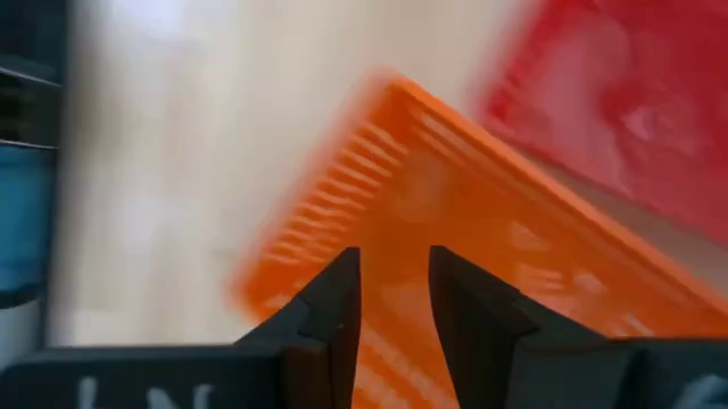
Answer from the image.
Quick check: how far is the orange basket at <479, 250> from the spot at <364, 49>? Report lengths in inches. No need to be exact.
4

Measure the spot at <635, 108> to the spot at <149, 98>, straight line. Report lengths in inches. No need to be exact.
9

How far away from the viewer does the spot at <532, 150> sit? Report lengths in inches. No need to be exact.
5

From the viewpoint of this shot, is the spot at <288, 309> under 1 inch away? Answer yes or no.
no

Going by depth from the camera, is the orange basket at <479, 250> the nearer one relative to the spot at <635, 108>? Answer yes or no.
no

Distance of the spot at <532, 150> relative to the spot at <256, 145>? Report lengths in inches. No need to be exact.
5

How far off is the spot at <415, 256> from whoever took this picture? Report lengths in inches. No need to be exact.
7

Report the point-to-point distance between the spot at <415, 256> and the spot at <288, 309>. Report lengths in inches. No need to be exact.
4

